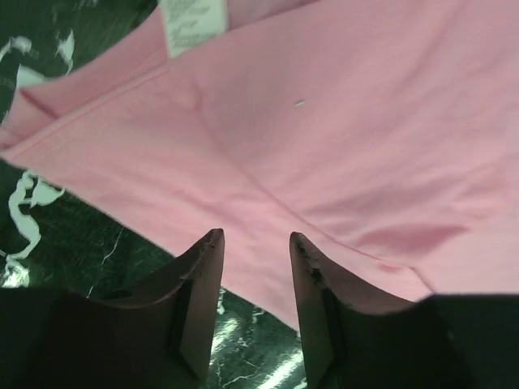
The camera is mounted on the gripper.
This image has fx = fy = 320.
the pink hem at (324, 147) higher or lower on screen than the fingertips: higher
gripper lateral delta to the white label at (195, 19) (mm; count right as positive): -32
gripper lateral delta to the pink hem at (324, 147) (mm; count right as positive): +42
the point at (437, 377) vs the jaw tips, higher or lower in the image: lower
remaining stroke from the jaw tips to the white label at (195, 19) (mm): 91
